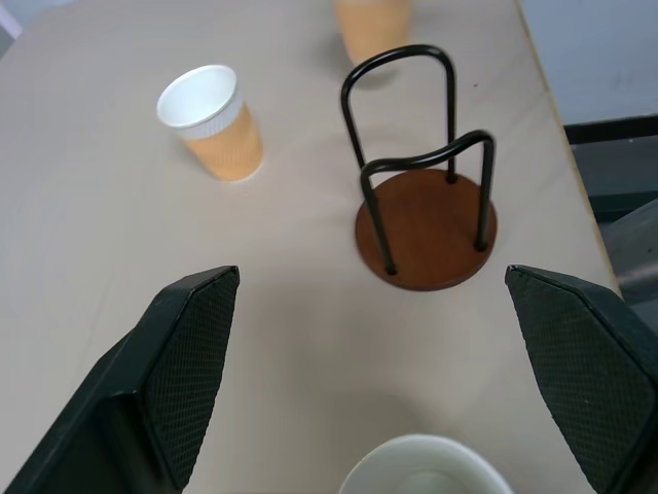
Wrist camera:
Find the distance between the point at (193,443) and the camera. 7.2 centimeters.
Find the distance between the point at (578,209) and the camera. 28.1 centimeters.
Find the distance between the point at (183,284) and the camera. 8.1 centimeters.
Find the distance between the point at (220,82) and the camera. 34.4 centimeters.
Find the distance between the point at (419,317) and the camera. 26.4 centimeters.
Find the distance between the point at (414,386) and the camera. 24.3 centimeters.
